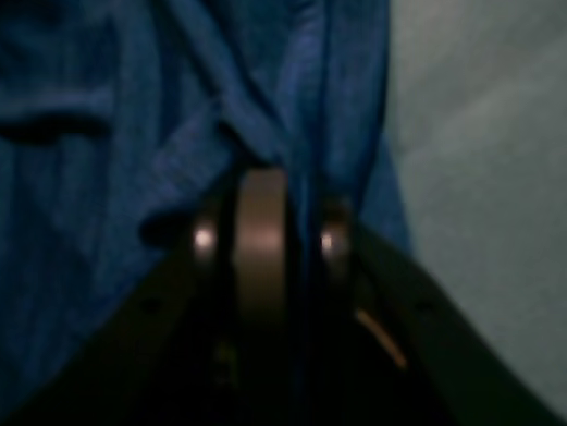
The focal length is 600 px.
[request] Can you tell how far the spot at (519, 280) is from the camera, in centimeters? A rough figure will do. Tell me briefly.
[reply] 12 cm.
[request] What's the camera depth reading for the spot at (376, 262), in centimeters? A rough figure will do. Tell me briefly.
[reply] Depth: 9 cm.
[request] camera to the spot at (454, 65) longer than camera to the spot at (248, 304)? (Y/N)
[reply] Y.
